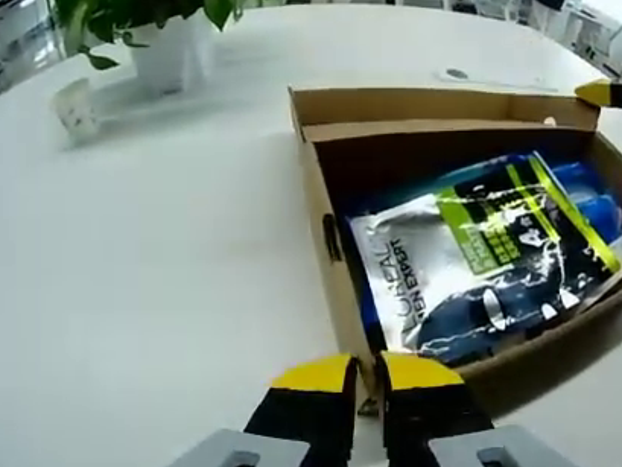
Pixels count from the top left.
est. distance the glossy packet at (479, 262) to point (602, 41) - 5217 mm
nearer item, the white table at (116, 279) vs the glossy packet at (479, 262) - the glossy packet
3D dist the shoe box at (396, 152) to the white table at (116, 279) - 259 mm
